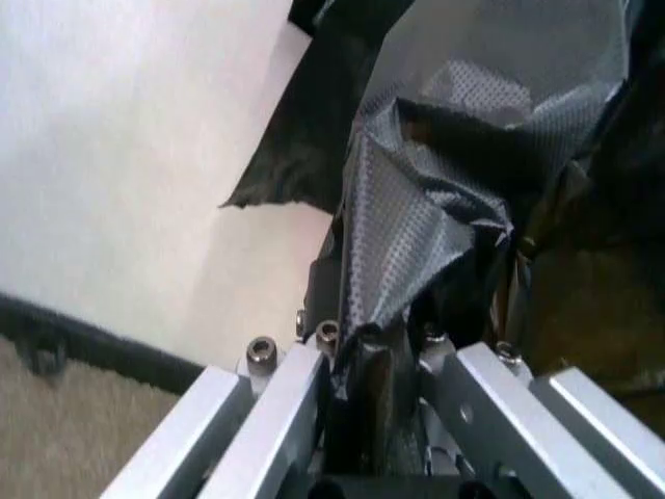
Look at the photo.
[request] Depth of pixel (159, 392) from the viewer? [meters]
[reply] 0.453 meters, roughly.
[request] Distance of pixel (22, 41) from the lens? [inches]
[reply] I'd say 10.1 inches.
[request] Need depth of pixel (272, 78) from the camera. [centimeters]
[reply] Close to 29.6 centimeters.
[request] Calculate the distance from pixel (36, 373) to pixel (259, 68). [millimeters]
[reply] About 366 millimeters.
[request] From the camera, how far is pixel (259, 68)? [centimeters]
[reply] It's 29.0 centimeters away.
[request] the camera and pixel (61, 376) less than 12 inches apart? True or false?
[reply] False.
